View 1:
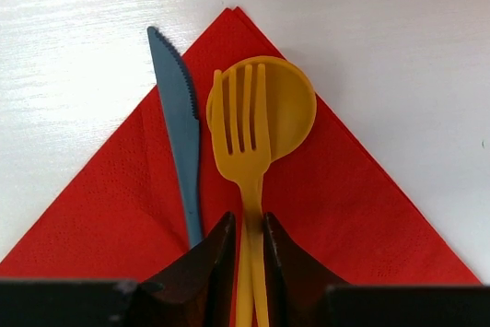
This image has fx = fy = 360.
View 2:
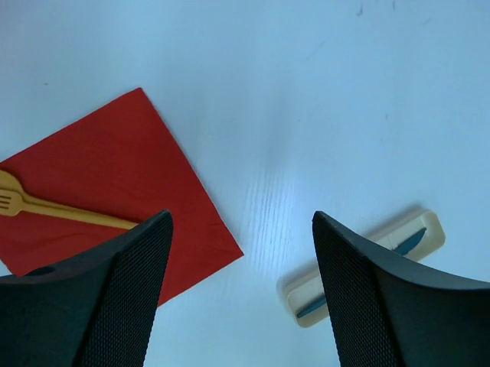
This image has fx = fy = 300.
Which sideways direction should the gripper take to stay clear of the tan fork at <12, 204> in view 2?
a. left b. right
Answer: b
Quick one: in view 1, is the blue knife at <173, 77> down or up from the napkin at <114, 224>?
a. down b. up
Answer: b
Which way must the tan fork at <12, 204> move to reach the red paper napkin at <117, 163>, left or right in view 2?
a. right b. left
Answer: a
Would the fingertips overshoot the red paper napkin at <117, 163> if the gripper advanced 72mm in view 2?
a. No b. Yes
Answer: a
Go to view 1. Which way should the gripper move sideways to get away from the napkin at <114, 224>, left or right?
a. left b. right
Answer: b
